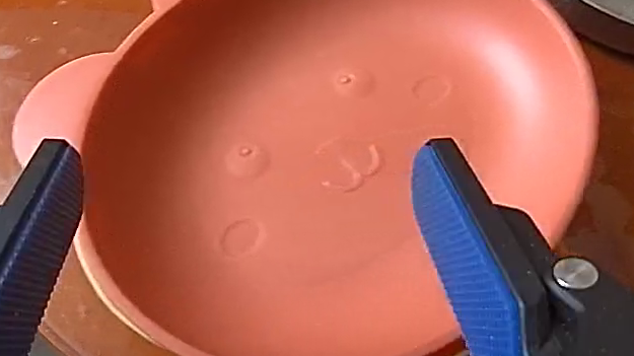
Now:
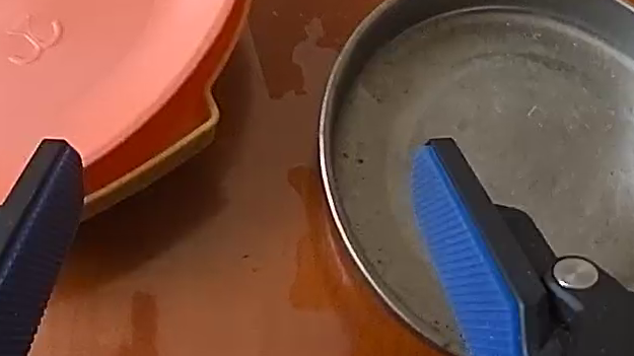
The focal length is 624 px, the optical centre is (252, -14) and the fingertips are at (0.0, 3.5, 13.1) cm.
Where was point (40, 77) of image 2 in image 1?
[358, 213]
